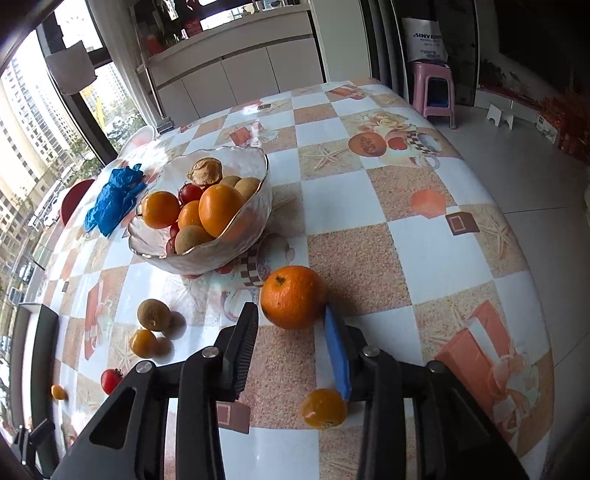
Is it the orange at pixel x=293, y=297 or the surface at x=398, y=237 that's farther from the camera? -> The surface at x=398, y=237
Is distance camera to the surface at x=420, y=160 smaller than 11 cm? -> No
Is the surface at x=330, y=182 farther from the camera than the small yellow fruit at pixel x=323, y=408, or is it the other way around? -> The surface at x=330, y=182
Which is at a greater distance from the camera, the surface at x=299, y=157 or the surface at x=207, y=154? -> The surface at x=299, y=157
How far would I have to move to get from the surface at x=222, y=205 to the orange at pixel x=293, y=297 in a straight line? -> 7.0 cm
